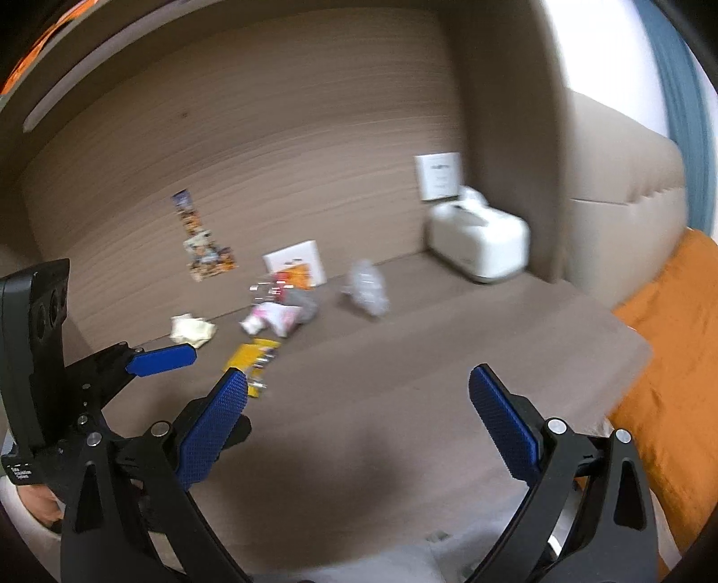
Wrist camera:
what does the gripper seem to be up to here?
probably tidying up small items
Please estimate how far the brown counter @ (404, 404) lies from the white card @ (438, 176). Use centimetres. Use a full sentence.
Measured point to point, the brown counter @ (404, 404) and the white card @ (438, 176) are 39.9 centimeters apart.
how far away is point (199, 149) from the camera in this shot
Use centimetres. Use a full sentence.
From the viewpoint of this photo, point (199, 149) is 33.8 centimeters away.
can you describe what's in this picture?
a gripper with blue pads is held over a brownish wood-look surface with a few small crumpled and colorful items on it. a white box sits toward the back near a square white card on the wall panel, and there are some stickers on the panel too. off to the right there's a beige padded panel, some orange fabric and a bit of blue curtain.
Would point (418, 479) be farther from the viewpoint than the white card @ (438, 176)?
no
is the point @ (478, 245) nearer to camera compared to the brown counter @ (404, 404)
no
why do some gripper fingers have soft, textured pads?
they add friction and give a little, so objects are less likely to slip or get damaged.
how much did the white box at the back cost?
there's no way to tell its price from the photo.
